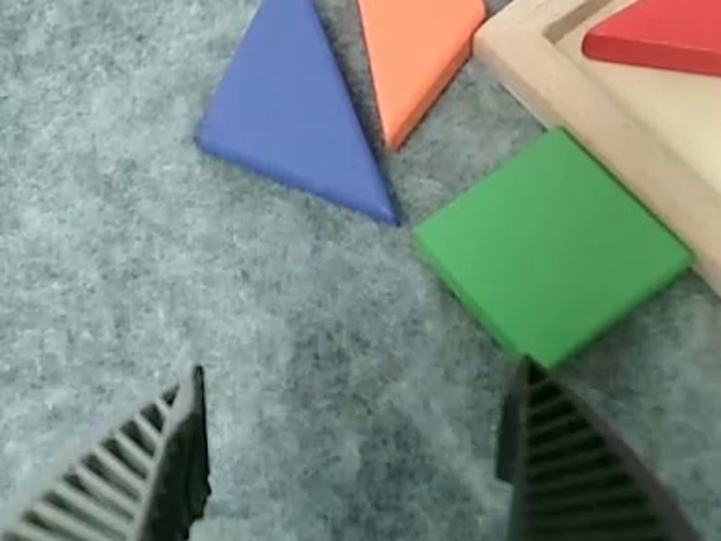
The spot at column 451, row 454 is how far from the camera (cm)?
Approximately 15.6 cm

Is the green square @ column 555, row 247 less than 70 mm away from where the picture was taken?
Nope

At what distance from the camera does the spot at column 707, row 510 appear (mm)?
Approximately 149 mm

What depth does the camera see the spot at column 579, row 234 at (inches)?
Approximately 6.2 in

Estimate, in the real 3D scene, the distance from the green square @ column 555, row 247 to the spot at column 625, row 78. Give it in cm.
Approximately 4.2 cm

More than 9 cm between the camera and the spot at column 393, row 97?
Yep

